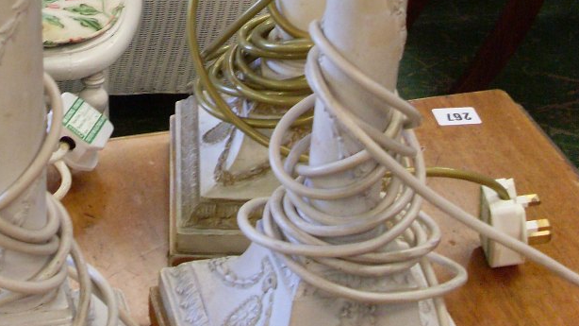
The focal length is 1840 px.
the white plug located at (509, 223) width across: 5.3 cm
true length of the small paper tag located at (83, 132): 4.8 cm
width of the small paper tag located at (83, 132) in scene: 3.3 cm
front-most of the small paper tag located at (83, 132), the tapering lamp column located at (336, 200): the tapering lamp column
